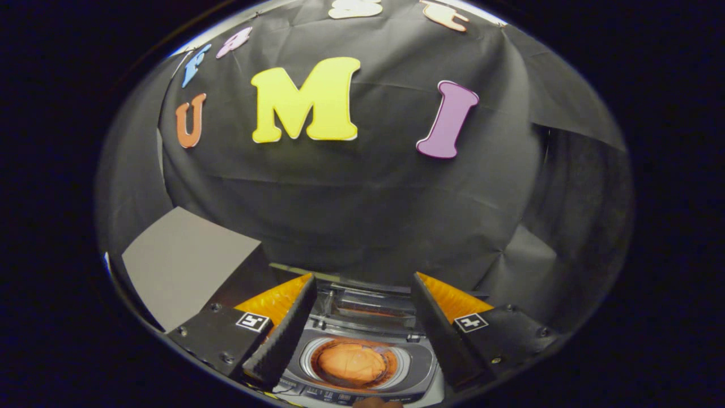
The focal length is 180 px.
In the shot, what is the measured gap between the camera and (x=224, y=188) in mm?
645

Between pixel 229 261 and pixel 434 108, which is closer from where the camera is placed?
pixel 229 261

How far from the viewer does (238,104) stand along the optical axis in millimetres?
425

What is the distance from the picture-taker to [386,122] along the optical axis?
466 millimetres

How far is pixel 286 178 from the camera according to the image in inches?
23.48

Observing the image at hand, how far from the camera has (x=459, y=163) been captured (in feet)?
1.712

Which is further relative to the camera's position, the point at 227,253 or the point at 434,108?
the point at 434,108

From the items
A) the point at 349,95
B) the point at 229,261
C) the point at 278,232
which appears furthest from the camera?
the point at 278,232

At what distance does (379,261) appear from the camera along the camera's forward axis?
2.696 ft

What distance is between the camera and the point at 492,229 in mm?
510

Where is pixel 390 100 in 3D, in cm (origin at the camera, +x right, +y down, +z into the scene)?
(6.4, -34.0, 42.5)

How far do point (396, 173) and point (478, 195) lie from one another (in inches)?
11.39

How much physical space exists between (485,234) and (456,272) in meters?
0.235

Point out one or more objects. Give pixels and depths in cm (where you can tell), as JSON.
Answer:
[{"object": "clothes", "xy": [352, 362]}, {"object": "lid", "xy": [374, 306]}, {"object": "grey board", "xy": [181, 260]}, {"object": "black cloth wall", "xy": [362, 204], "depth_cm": 64.3}, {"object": "washing machine", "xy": [417, 362]}]

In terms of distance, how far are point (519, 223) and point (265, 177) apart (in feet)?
3.019

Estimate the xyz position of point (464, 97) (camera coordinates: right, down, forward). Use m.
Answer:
(0.289, -0.372, 0.386)

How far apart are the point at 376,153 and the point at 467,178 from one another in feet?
1.019

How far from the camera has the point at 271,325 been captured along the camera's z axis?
61 millimetres
